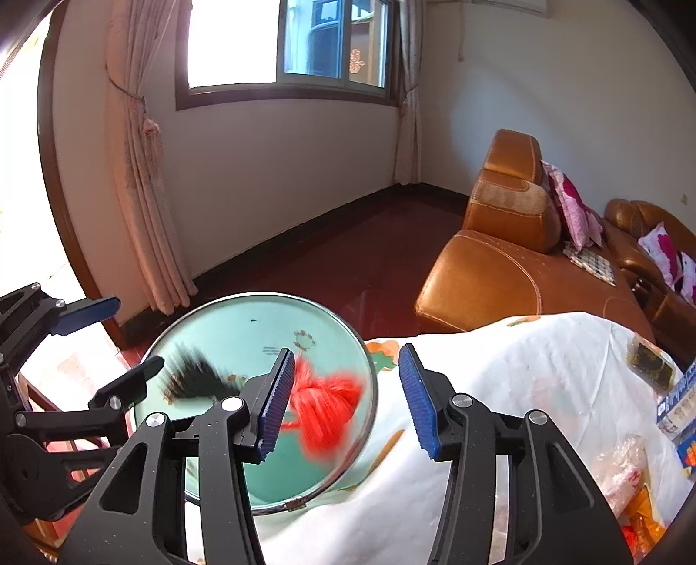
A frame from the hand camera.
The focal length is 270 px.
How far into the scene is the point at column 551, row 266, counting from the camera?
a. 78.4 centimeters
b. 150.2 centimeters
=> a.
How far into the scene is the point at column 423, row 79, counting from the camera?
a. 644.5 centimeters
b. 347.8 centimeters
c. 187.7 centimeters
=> c.
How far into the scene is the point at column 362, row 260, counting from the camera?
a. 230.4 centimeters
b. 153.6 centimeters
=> b.
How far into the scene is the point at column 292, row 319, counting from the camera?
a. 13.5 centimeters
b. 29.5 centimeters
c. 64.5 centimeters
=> b.
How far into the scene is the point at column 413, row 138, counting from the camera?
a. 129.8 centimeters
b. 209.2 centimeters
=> b.
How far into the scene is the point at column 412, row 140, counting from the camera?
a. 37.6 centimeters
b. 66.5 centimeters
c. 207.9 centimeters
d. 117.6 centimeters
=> c.
